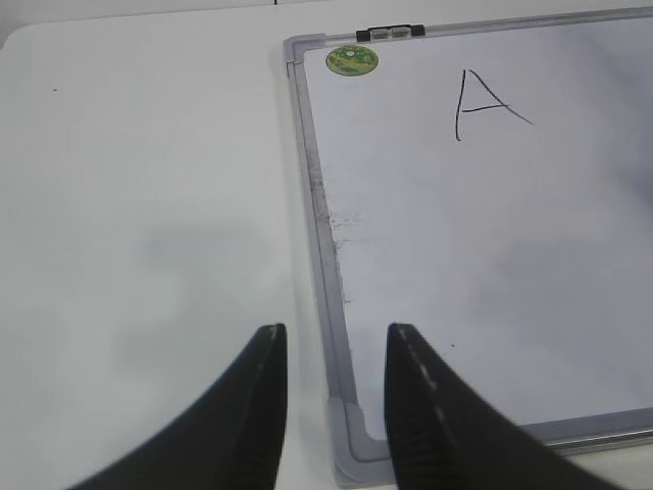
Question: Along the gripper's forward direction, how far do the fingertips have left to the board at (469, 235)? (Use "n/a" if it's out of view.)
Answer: 255mm

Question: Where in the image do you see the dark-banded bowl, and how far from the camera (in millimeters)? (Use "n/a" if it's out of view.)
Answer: n/a

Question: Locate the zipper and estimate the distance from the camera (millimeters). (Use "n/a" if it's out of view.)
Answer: n/a

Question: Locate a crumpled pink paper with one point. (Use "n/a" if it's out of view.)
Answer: n/a

